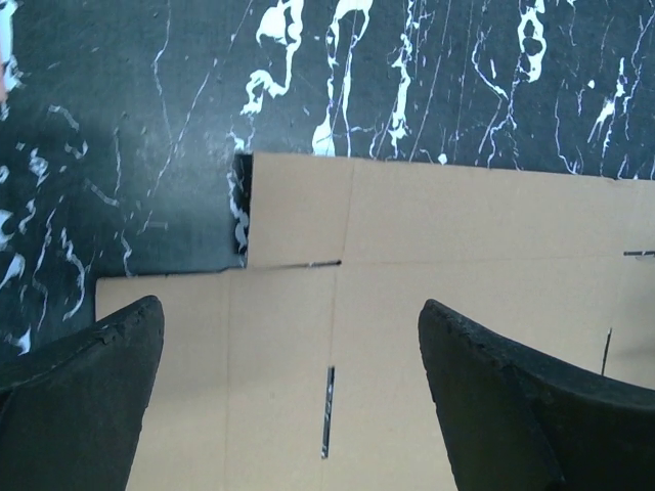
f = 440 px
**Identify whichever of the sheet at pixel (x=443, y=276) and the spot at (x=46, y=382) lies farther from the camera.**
sheet at pixel (x=443, y=276)

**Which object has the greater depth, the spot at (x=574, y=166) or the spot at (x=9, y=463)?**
spot at (x=574, y=166)

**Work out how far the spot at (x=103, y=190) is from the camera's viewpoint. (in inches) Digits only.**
7.5

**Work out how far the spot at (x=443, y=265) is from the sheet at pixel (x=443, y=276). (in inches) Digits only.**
0.3

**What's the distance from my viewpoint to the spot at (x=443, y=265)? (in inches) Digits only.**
11.1

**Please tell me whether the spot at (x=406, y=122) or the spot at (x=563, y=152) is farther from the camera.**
spot at (x=563, y=152)

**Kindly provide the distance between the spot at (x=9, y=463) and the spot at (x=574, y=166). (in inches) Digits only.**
13.9

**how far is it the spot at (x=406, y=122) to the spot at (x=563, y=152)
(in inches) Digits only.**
5.2

